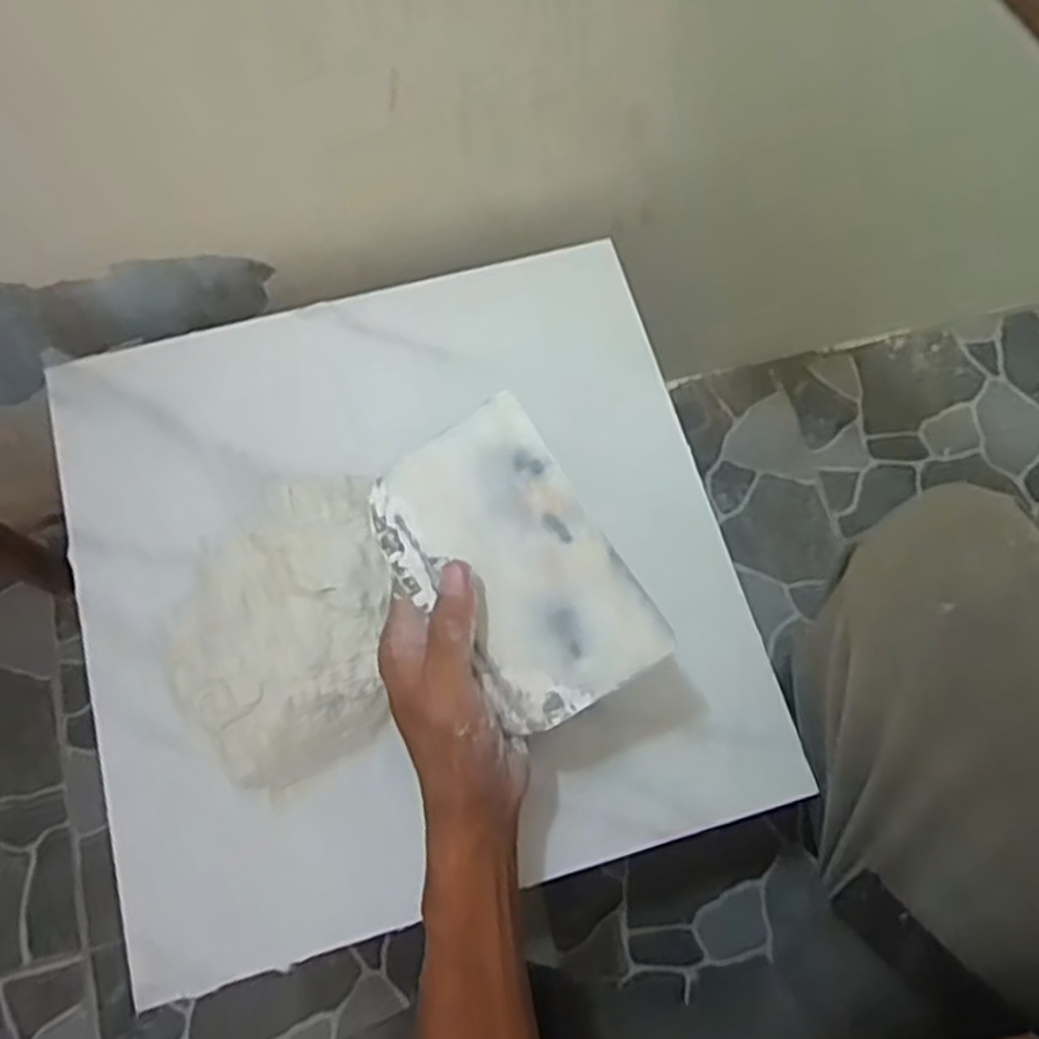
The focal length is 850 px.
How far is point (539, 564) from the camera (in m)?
0.40
